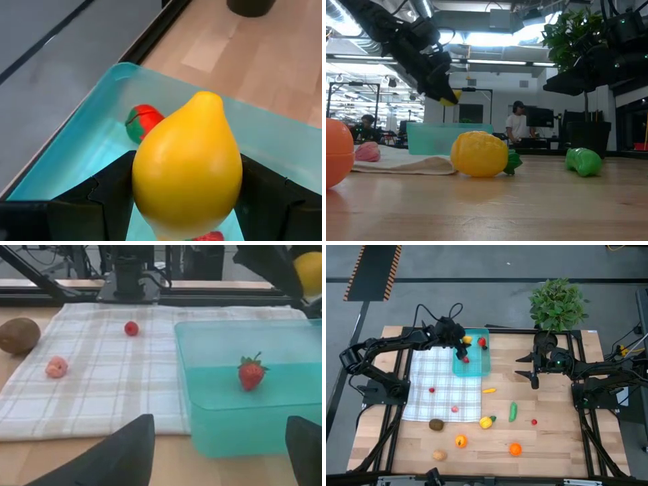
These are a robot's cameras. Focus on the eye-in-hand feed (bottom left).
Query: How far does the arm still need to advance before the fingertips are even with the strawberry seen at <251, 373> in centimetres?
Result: 26.4 cm
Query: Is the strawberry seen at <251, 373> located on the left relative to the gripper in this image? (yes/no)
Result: No
